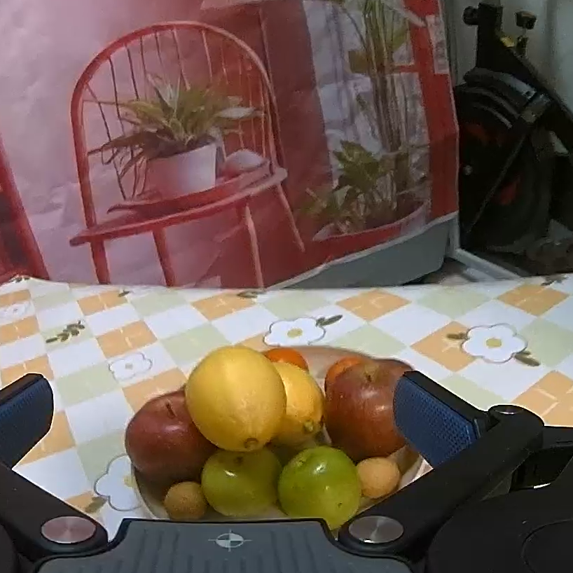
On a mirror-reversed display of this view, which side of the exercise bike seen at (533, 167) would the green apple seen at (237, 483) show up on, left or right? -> right
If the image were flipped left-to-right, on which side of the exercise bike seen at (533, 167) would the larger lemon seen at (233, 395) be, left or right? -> right
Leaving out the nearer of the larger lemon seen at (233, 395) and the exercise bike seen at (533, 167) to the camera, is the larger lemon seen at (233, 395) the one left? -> no
